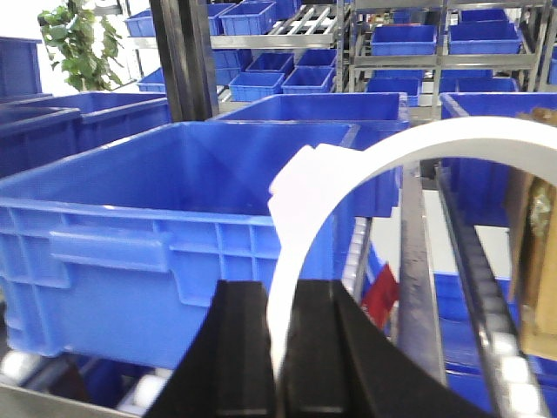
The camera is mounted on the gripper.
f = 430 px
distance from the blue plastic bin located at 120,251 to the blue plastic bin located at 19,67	113.0cm
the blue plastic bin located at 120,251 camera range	33.7cm
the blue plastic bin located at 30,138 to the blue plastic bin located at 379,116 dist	79.0cm
